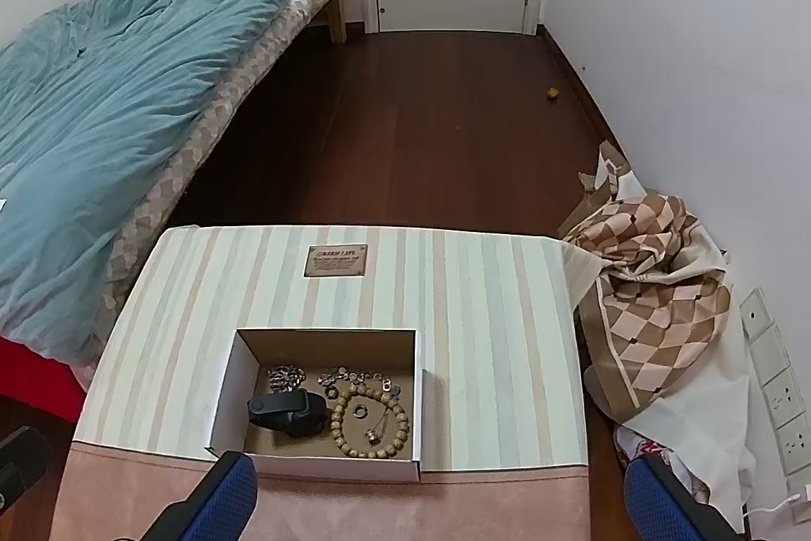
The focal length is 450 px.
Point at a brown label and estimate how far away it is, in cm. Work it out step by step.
Pixel: (325, 260)
Edges: (307, 262), (366, 259)
Apparent span = √((366 - 307)² + (262 - 259)²) = 59 px
Actual span ≈ 7.4 cm
Depth = focal length × actual span / apparent span = 450 × 7.4 / 59 = 56.4 cm
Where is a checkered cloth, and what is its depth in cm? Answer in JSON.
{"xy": [657, 305], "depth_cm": 79.6}
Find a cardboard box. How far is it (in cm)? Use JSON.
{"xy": [256, 348], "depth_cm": 41.2}
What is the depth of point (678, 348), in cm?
72.0
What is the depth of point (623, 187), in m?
0.95
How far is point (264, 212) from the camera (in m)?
1.21
